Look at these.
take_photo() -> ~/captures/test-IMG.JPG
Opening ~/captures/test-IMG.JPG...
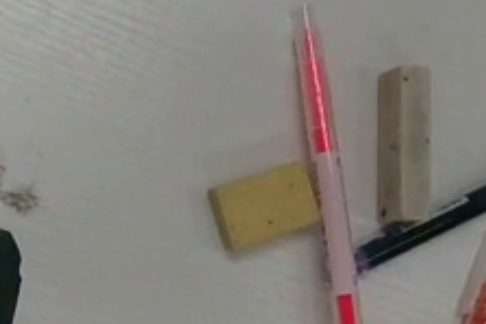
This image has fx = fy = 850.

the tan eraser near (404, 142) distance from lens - 29 cm
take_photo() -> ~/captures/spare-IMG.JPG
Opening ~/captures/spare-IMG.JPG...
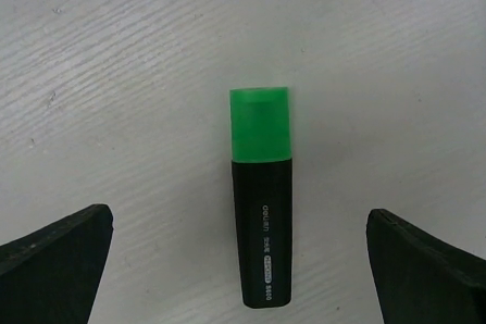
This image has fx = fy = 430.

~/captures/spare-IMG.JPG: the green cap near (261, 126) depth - 19 cm
